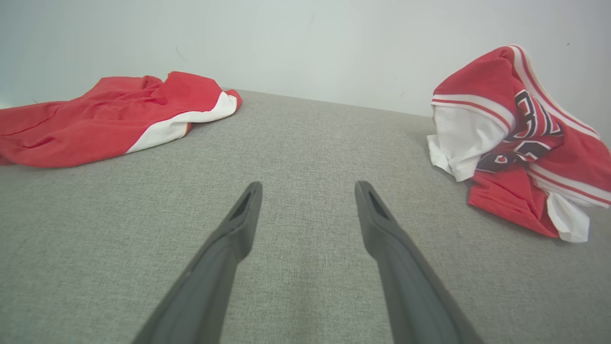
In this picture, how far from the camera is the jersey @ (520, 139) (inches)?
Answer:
9.6 inches.
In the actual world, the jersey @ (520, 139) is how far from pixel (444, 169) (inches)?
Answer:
3.2 inches.
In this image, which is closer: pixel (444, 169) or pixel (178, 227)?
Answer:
Pixel (178, 227).
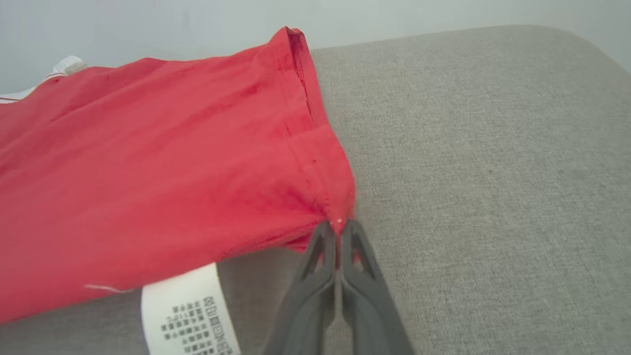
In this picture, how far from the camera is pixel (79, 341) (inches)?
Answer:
6.4 inches.
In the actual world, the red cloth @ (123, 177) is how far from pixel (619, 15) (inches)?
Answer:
27.0 inches.
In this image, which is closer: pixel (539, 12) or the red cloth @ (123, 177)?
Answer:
The red cloth @ (123, 177).
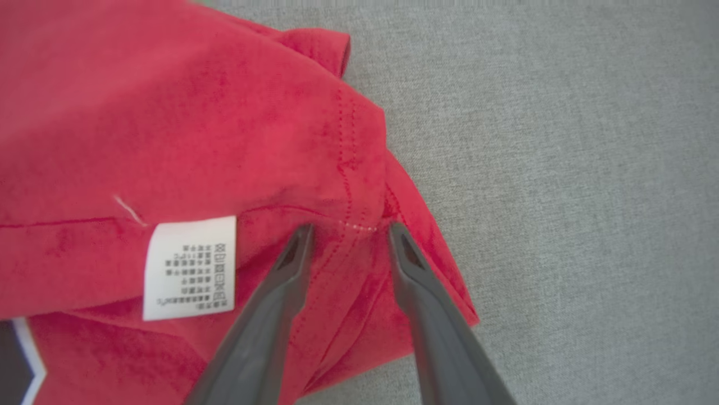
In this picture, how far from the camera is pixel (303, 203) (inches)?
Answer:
4.1 inches.
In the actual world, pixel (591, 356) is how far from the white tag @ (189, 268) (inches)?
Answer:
7.2 inches.
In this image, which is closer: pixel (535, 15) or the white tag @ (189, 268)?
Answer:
The white tag @ (189, 268).
